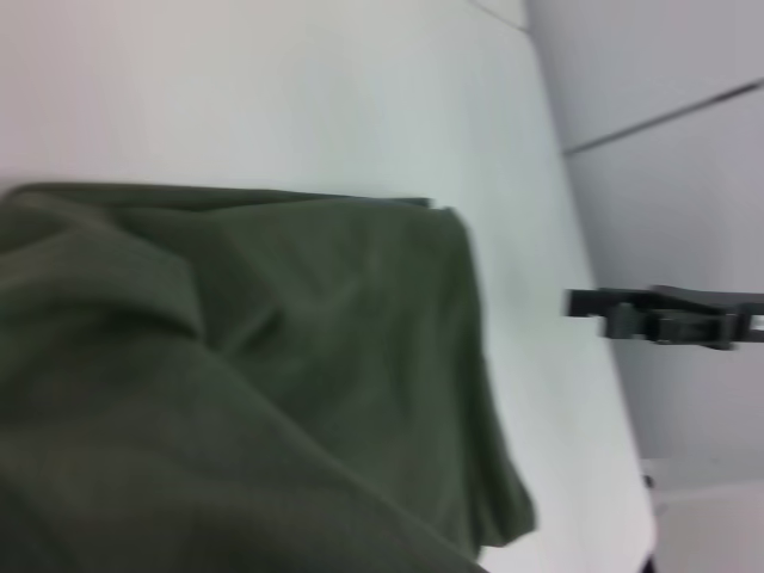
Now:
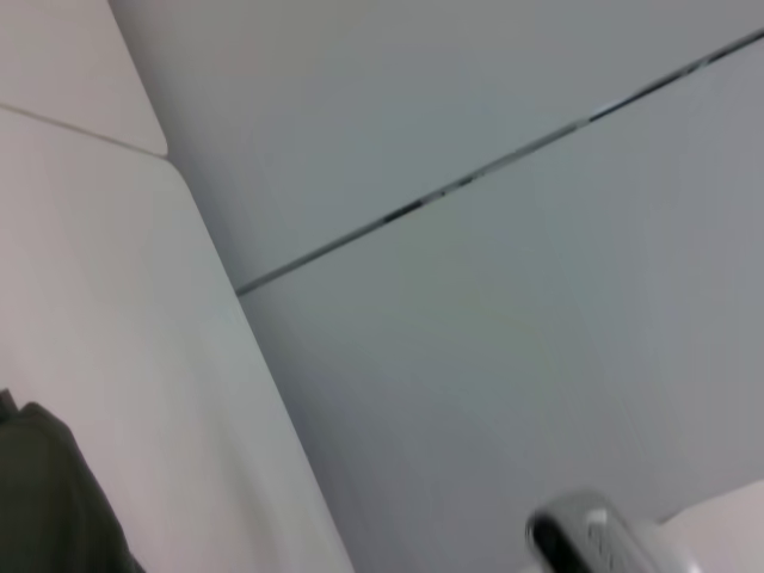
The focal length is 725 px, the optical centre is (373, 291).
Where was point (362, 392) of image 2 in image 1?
[672, 257]
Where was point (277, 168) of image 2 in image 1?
[628, 44]
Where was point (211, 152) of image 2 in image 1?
[569, 26]
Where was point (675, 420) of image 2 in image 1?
out of view
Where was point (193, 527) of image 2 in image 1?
[530, 318]
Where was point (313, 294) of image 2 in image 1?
[641, 163]
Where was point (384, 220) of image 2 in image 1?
[726, 98]
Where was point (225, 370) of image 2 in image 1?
[557, 214]
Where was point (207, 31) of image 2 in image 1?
out of view
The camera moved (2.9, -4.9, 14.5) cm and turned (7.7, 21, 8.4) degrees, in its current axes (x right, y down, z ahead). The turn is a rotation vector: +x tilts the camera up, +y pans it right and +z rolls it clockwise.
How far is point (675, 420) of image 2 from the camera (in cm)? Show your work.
Match in image 1: out of view, so can't triangulate
Depth ~ 67.2 cm
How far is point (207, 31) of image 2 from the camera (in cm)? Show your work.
Match in image 1: out of view, so can't triangulate
Depth ~ 73.1 cm
